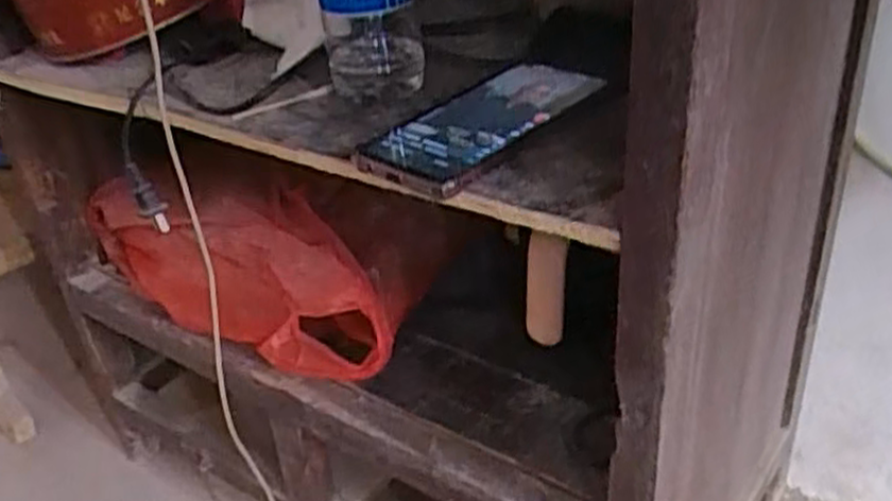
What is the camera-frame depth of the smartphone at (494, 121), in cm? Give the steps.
Edges: (388, 180), (590, 75)
Actual size across the line of sight ≈ 13.3 cm
Apparent size = √((590 − 388)² + (180 − 75)²) = 228 px
Focal length ≈ 820 px
Depth = focal length × actual size ÷ apparent size = 820 × 13.3 ÷ 228 = 47.8 cm
